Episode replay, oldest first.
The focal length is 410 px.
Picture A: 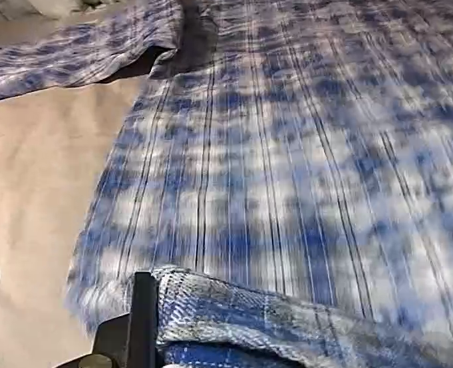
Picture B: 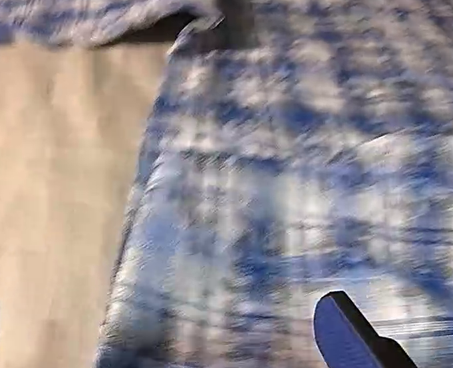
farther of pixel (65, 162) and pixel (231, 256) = pixel (65, 162)
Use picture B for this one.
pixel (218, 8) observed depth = 27.3 centimetres
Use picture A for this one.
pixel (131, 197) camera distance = 26.4 centimetres
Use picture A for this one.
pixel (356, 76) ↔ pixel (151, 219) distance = 22.5 centimetres
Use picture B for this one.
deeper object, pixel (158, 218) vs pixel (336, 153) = pixel (336, 153)
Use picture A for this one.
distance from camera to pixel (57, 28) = 58.4 centimetres
